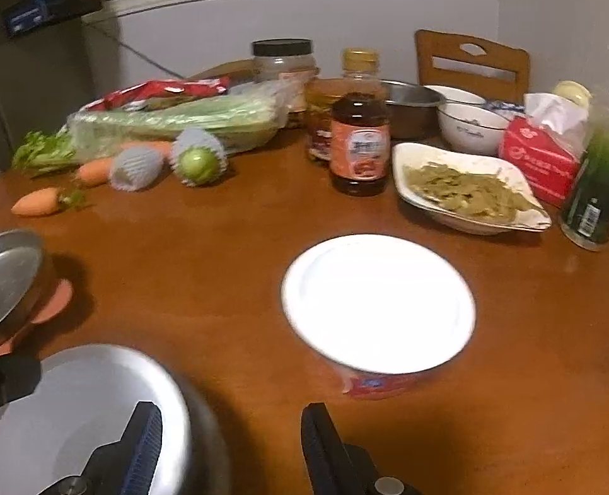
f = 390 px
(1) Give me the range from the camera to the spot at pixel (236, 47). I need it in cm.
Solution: 128.1 cm
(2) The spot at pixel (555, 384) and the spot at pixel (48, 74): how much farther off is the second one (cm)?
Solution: 74.3 cm
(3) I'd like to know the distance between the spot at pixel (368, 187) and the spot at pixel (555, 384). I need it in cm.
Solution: 26.2 cm
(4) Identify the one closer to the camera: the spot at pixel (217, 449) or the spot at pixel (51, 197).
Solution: the spot at pixel (217, 449)
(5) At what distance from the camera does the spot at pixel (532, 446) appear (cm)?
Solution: 18.9 cm
